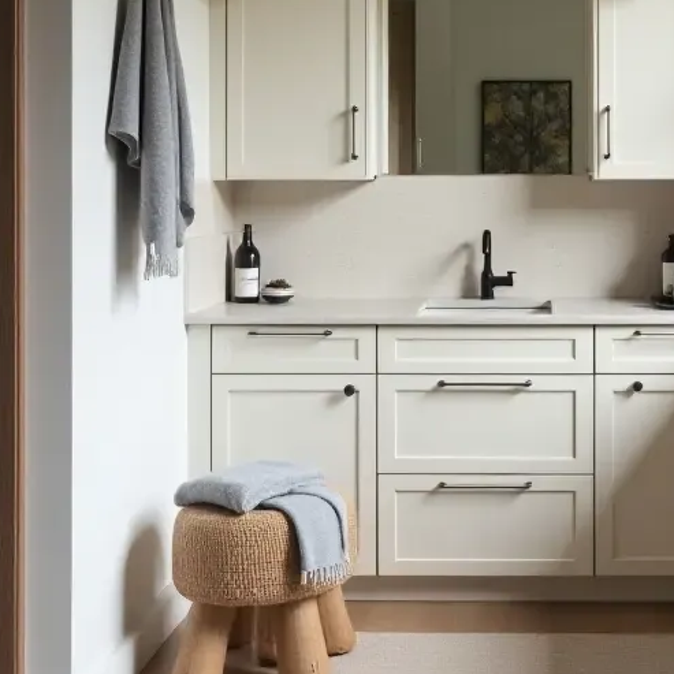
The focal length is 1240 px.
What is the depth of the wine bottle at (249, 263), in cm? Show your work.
Edge pixels: (247, 223), (247, 302)
Physical span ≈ 24.2 cm
Span in pixels = 302 - 223 = 79 px
Depth = focal length × physical span / span in pixels = 1240 × 24.2 / 79 = 379.8 cm
